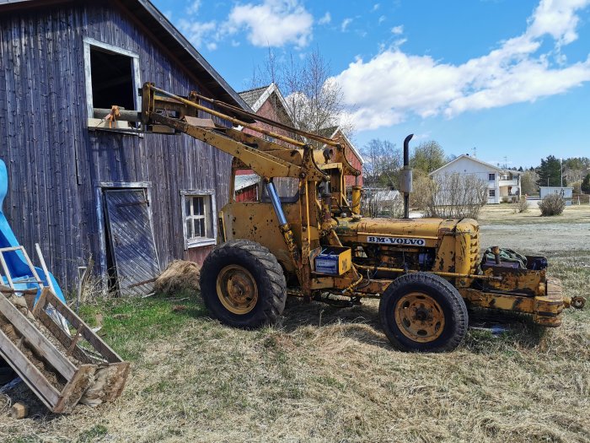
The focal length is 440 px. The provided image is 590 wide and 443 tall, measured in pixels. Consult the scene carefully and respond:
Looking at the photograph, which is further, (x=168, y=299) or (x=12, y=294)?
(x=168, y=299)

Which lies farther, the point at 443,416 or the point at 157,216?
the point at 157,216

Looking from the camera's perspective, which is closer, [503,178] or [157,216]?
[157,216]

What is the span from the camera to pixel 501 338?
4.92m

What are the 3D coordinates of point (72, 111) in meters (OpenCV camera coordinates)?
(-3.78, -1.86, 7.45)

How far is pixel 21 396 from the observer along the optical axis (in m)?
4.01

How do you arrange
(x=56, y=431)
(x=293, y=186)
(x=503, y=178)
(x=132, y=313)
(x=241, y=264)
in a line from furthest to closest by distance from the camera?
(x=503, y=178) → (x=293, y=186) → (x=132, y=313) → (x=241, y=264) → (x=56, y=431)

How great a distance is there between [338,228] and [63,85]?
526 centimetres

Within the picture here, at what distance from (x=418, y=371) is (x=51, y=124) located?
6.70 metres

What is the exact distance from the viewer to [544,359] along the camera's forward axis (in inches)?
182

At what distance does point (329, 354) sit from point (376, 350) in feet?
1.80

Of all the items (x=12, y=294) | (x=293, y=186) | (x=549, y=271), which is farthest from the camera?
(x=293, y=186)

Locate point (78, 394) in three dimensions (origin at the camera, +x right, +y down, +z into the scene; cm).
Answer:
(-180, 144, 367)

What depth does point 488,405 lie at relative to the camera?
12.2 ft

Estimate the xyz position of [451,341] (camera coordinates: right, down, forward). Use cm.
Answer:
(169, 129, 476)

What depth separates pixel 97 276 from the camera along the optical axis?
771 centimetres

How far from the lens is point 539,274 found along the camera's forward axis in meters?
4.87

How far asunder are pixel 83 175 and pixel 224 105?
2864 millimetres

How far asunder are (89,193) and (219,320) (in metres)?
3.51

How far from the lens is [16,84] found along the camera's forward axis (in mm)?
6840

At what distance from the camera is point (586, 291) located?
7.17m

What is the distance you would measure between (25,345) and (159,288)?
14.1 feet

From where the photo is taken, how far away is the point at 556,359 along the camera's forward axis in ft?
15.1
